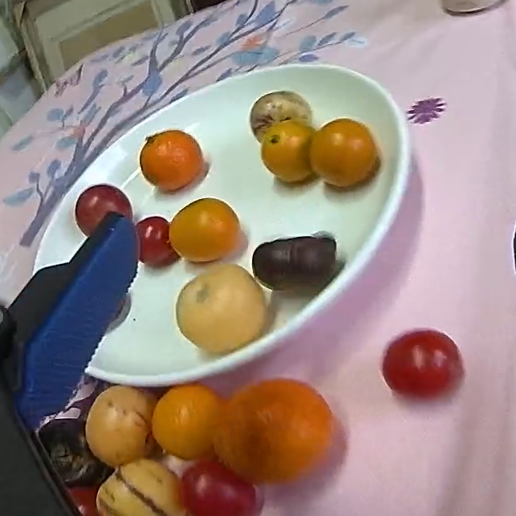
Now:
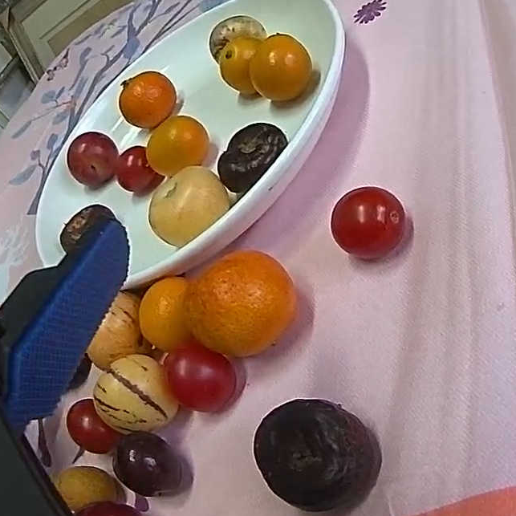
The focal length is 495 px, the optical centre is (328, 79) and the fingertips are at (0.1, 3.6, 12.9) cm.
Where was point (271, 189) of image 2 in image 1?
[315, 311]
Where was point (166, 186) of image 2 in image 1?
[193, 279]
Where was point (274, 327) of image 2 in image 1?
[307, 459]
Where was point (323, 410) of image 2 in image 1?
out of view
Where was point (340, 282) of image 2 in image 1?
[381, 417]
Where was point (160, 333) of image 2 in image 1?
[175, 440]
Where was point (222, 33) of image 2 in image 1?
[266, 108]
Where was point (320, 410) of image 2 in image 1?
out of view
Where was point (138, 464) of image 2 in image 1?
out of view
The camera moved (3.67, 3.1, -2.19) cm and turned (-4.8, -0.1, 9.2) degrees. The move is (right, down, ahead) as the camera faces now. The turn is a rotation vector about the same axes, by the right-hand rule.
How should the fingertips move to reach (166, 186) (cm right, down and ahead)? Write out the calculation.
Same point in image 1: (193, 279)
Lens distortion: too large to triangulate
Depth by eye ≈ 23.9 cm
Right of the camera ≈ -8.3 cm
Down from the camera ≈ 5.4 cm
From the fingertips = (right, down, depth) - fingertips = (-8.3, 5.4, 23.9) - (0.1, 3.6, 12.9) = (-8.4, 1.8, 11.0) cm
If I closed now, would that point be between the fingertips? no
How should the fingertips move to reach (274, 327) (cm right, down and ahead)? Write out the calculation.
Same point in image 1: (307, 459)
Lens distortion: too large to triangulate
Depth by eye ≈ 17.1 cm
Right of the camera ≈ -2.1 cm
Down from the camera ≈ 9.4 cm
From the fingertips = (right, down, depth) - fingertips = (-2.1, 9.4, 17.1) - (0.1, 3.6, 12.9) = (-2.2, 5.8, 4.2) cm
If I closed now, would that point be between the fingertips? no
